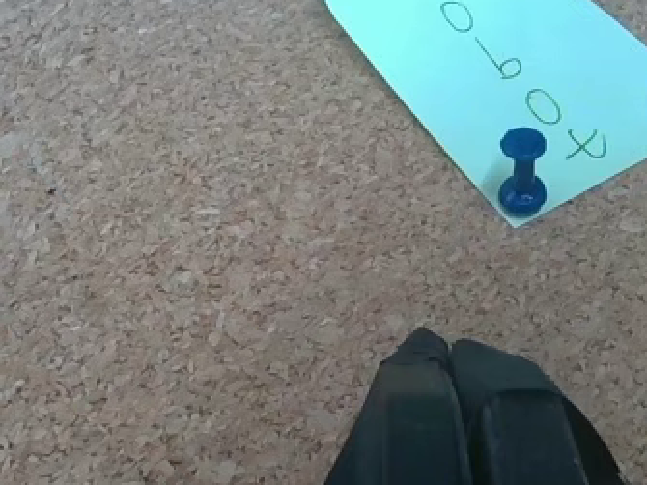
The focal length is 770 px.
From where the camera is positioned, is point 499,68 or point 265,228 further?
point 499,68

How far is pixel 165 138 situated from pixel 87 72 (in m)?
0.03

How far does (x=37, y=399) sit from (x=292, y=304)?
3.8 cm

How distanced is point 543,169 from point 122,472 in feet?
0.27

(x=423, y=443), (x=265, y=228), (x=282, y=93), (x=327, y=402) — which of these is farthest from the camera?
(x=282, y=93)

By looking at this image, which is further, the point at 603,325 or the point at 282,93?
the point at 282,93

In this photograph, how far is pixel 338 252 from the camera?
0.12 meters

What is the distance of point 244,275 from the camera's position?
119 mm

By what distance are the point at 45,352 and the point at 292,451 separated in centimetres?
4.0

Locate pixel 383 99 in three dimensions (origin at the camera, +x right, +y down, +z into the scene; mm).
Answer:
(11, -26, 143)

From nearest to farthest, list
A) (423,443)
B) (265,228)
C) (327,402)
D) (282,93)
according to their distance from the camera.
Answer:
1. (423,443)
2. (327,402)
3. (265,228)
4. (282,93)

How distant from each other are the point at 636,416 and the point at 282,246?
0.06 metres

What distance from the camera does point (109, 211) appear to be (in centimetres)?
12.9

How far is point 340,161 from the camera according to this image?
134 millimetres

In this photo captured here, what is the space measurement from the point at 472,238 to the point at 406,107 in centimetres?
3.2

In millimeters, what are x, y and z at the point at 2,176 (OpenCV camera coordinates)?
(-55, -11, 135)

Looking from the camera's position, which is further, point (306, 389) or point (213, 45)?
point (213, 45)

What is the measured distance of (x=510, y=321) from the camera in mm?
111

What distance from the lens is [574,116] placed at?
0.14 meters

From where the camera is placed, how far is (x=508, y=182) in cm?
12.5

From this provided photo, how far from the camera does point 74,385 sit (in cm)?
10.9

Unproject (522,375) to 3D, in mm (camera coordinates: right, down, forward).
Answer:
(23, 15, 85)

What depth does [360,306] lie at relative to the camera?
114mm
